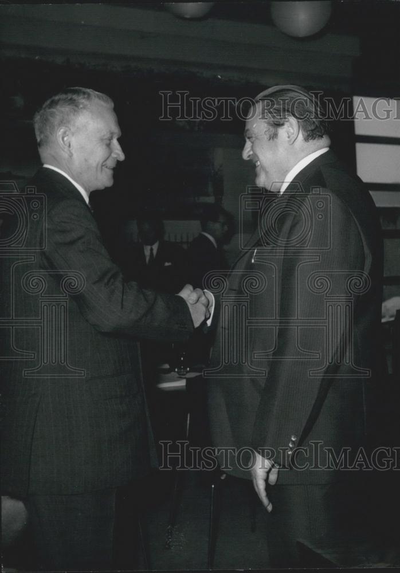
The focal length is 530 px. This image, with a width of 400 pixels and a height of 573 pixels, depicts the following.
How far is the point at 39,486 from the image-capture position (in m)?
1.67

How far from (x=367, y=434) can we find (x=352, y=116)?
1880 millimetres

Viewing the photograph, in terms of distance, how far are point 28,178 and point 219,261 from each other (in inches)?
39.2

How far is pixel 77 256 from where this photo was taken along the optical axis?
1.60 meters

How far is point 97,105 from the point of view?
1871 millimetres

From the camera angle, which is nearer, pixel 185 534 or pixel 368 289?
pixel 368 289

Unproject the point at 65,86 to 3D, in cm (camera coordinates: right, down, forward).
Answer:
(-66, -97, 257)

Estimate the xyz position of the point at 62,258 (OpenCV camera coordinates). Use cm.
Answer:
(-42, -9, 161)

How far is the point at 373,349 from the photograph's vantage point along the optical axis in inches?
66.9

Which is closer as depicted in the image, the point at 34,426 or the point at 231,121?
the point at 34,426

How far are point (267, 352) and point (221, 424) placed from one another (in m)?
0.36

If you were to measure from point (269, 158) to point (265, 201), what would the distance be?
35.6 inches

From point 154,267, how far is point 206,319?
70 cm

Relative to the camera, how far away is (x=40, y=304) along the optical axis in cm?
162

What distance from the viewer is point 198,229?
106 inches

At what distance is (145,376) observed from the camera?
9.23 ft

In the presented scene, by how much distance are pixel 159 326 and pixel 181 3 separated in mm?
1541

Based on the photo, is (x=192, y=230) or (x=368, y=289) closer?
(x=368, y=289)

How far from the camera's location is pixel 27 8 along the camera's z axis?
233cm

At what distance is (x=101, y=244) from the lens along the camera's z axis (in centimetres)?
164

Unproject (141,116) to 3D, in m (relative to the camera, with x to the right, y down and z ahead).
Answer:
(-0.30, -0.87, 2.71)
